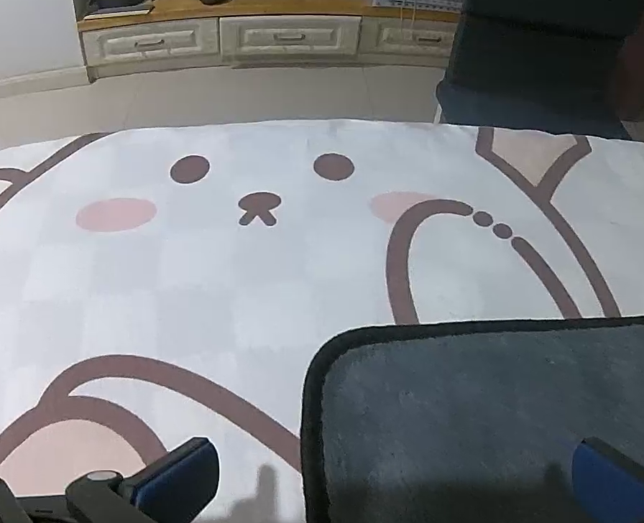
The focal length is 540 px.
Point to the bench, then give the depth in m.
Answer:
(145, 282), 0.267 m

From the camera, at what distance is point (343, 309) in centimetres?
26.0

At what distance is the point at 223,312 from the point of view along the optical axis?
25.7 centimetres

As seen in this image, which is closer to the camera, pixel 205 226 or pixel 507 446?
pixel 507 446

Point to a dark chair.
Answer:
(555, 9)

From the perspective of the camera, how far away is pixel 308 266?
0.28 m

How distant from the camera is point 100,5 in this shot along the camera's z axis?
168.0 centimetres

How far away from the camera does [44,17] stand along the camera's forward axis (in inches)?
62.38

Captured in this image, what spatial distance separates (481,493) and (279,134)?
25.2cm

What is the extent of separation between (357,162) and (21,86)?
1.96 meters

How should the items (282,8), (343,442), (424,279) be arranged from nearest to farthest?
(343,442) → (424,279) → (282,8)

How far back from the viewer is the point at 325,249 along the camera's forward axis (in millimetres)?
284

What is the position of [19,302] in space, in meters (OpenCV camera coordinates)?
(-0.164, 0.017, 0.257)

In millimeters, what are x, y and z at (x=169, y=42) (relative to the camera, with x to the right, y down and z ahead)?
(-552, -779, 1740)

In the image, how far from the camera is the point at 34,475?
197 mm

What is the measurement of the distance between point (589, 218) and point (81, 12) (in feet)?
6.21

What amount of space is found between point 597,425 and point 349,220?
0.17m

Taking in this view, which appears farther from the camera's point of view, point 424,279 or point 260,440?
point 424,279

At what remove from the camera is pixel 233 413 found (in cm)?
22.2

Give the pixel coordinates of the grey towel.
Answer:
[576,426]
